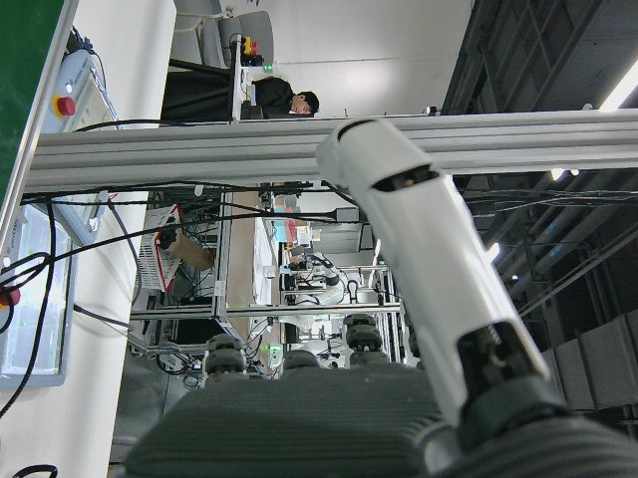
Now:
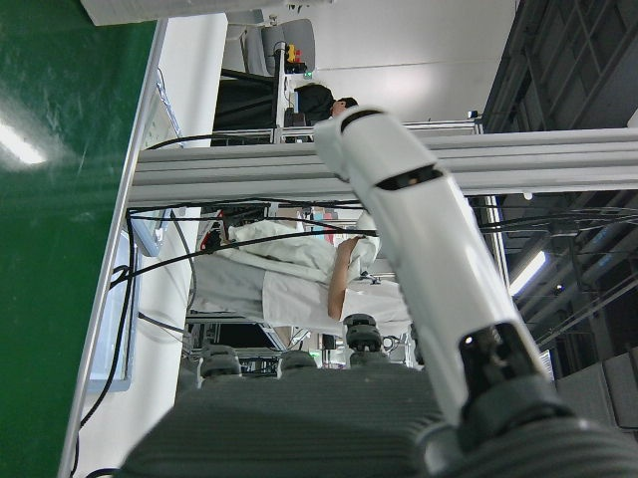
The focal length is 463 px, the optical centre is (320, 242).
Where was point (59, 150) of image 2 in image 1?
out of view
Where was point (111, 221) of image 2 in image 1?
[3, 198]
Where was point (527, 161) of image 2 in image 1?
[445, 143]
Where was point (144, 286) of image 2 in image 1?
[79, 277]
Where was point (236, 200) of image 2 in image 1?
[157, 182]
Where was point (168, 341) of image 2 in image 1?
[111, 335]
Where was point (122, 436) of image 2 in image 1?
[58, 433]
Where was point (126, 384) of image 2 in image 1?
[60, 379]
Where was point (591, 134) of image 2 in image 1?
[506, 117]
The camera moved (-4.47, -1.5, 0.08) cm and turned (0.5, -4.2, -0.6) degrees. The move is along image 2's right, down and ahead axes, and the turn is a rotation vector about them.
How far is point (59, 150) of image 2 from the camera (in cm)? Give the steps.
In image 1: out of view, so can't triangulate
Estimated depth ≈ 28.5 cm
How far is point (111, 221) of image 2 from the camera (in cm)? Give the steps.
In image 1: (3, 198)
Lens distortion: small
Without the rotation = (3, 198) rotated by (-0.5, 4.2, 0.6) degrees = (51, 201)
Disparity in x = 51 − 111 = -60 px
Pixels from centre = 51 − 320 = -269 px
Depth = (focal length × move right − pixels from centre × move ahead) ÷ disparity = (463 × (-4.47) − (-269) × 0.08) ÷ (-60) = (-2069.61 − (-21.52)) ÷ (-60) = -2048.09 ÷ (-60) = 34.1 cm
